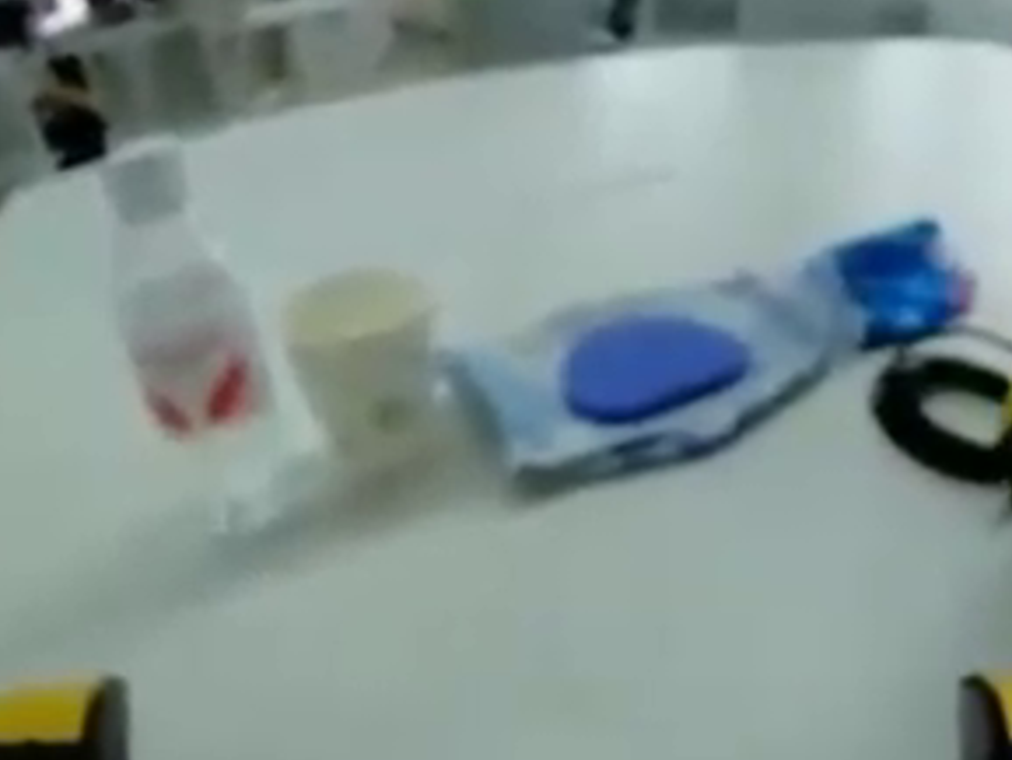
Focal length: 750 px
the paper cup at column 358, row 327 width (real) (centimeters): 6
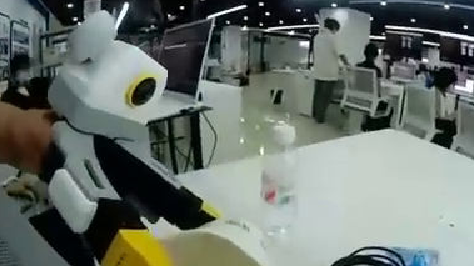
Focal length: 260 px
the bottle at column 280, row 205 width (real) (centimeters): 5
